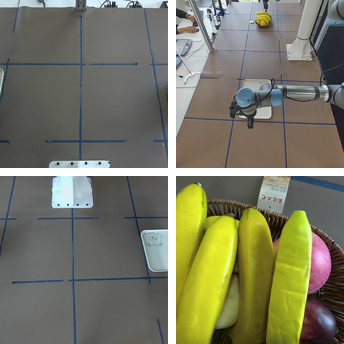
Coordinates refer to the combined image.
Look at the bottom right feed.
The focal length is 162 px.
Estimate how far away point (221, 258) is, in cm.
16.0
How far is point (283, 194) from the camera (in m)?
0.257
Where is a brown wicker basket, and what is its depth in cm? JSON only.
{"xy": [342, 281], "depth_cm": 23.1}
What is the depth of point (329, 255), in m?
0.192
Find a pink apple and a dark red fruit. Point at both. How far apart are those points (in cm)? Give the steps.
Pink apple: pixel (321, 263), depth ≈ 18.1 cm
Dark red fruit: pixel (318, 323), depth ≈ 20.3 cm
Gap across the image ≈ 7.5 cm
Depth gap = 20.3 - 18.1 = 2.2 cm
Distance = √(gap across the image² + depth gap²) = √(7.5² + 2.2²) = 7.8 cm
